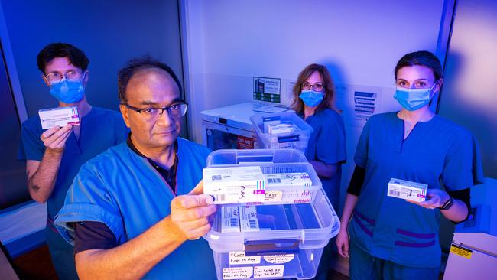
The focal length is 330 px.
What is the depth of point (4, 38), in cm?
153.7
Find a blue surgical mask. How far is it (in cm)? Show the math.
Location: (413, 97)
Endpoints: (395, 99), (432, 96)
Apparent span = sqrt((432 - 395)^2 + (99 - 96)^2) = 37 px
True span ≈ 12.2 cm
Depth = focal length * true span / apparent span = 330 * 12.2 / 37 = 108.8 cm
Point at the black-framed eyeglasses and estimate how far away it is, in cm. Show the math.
Location: (158, 112)
Endpoints: (126, 107), (186, 109)
Apparent span = sqrt((186 - 126)^2 + (109 - 107)^2) = 60 px
True span ≈ 15.7 cm
Depth = focal length * true span / apparent span = 330 * 15.7 / 60 = 86.3 cm
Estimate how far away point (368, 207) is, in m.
1.19
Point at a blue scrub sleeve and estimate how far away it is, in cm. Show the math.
Location: (88, 205)
Endpoints: (73, 244), (96, 170)
Apparent span = sqrt((96 - 73)^2 + (244 - 170)^2) = 77 px
True span ≈ 18.1 cm
Depth = focal length * true span / apparent span = 330 * 18.1 / 77 = 77.6 cm
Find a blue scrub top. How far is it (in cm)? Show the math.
Location: (413, 164)
Endpoints: (382, 258), (436, 115)
Apparent span = sqrt((436 - 382)^2 + (258 - 115)^2) = 153 px
True span ≈ 51.1 cm
Depth = focal length * true span / apparent span = 330 * 51.1 / 153 = 110.2 cm
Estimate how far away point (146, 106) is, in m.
0.85
